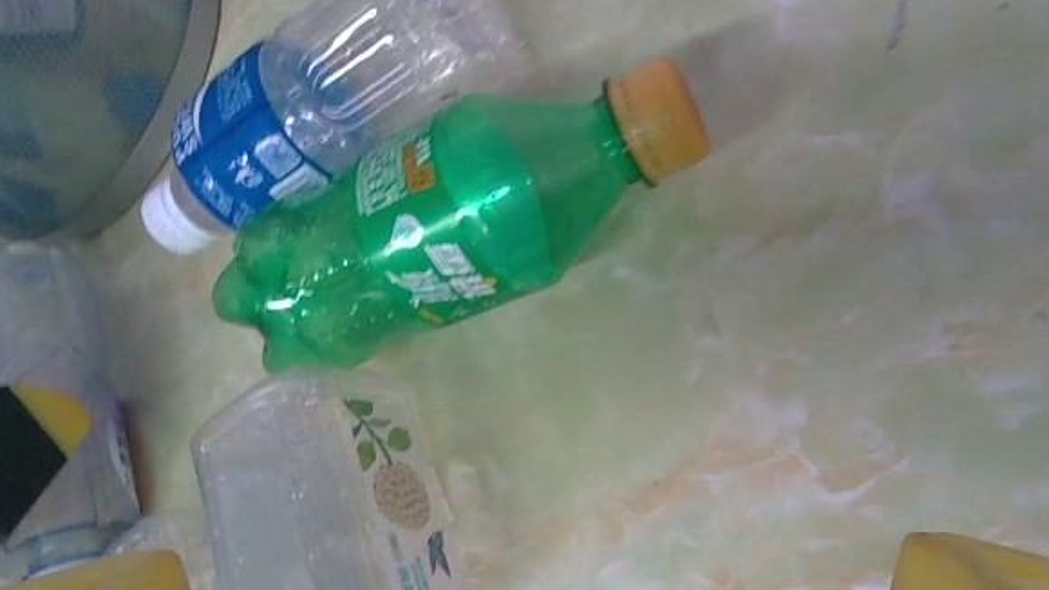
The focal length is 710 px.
[request] In a smallest-to-largest lineup, would putting the green bottle located at (467,214) before the orange cap located at (655,111) be a mistake?
[reply] Yes.
[request] Which of the green bottle located at (467,214) or the orange cap located at (655,111) would throw a shadow covering less area if both stood equally far from a single light?
[reply] The orange cap.
[request] If a bug swapped left and right in a detector, which object would it wrongly call the left one, the orange cap located at (655,111) or the green bottle located at (467,214)?
[reply] The orange cap.
[request] If you extend the line from the orange cap located at (655,111) through the green bottle located at (467,214) beyond the green bottle located at (467,214), does it keep heading left or right horizontally?
[reply] Left.
